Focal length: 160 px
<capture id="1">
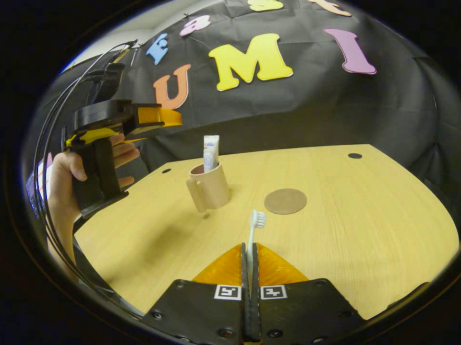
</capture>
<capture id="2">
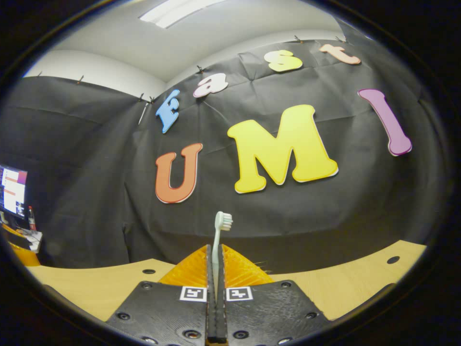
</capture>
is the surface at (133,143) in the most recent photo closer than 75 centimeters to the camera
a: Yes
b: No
b
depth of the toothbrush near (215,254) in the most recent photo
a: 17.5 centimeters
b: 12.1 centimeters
b
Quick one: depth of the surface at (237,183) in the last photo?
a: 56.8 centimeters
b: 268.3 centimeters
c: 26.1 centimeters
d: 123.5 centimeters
a
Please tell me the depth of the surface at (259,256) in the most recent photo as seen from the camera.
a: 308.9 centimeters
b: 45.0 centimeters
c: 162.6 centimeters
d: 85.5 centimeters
b
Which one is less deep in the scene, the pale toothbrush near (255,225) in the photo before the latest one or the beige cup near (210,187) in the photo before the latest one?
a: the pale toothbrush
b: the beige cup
a
